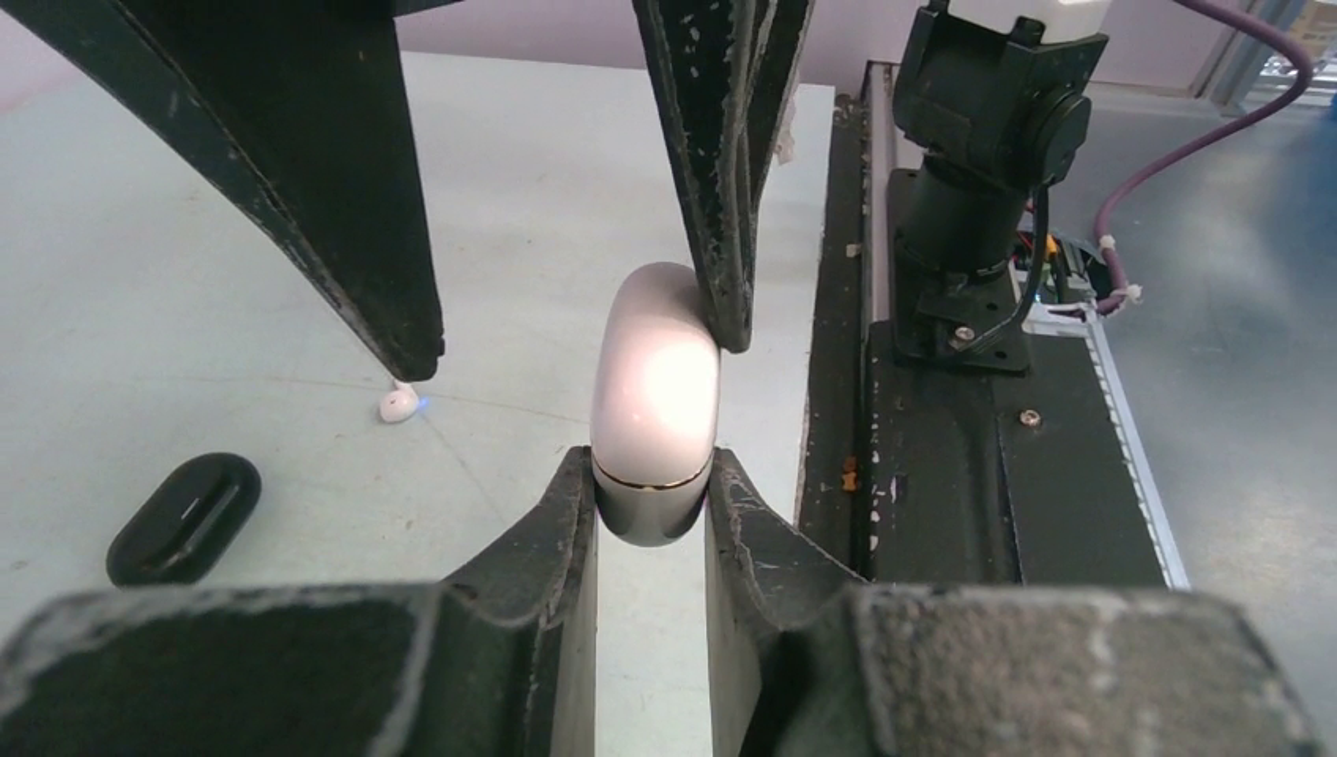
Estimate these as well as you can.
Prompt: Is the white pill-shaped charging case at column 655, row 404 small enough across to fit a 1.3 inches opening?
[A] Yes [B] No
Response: [A] Yes

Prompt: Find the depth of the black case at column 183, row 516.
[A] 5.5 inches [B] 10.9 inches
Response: [B] 10.9 inches

